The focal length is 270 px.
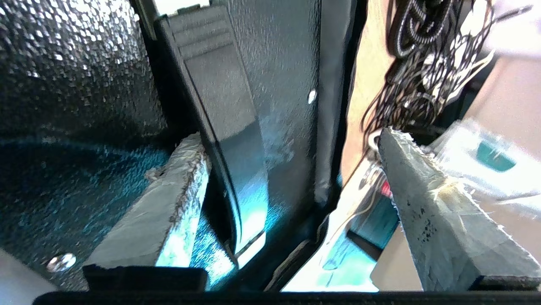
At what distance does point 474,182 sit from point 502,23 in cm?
59.6

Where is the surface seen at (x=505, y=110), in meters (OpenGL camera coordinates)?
(0.787, 0.143, -0.893)

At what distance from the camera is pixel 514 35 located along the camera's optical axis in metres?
0.88

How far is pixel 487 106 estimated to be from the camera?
934mm

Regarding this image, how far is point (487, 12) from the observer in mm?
782

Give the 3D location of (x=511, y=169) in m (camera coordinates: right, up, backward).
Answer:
(0.564, -0.036, -0.625)

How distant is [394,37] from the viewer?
1.687ft

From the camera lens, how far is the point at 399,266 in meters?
0.80

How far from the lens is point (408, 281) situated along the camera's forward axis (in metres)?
0.76

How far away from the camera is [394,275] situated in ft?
2.64

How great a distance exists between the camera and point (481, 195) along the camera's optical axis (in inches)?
25.93

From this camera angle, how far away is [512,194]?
0.62 m

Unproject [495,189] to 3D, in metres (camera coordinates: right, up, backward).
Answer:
(0.534, -0.083, -0.633)
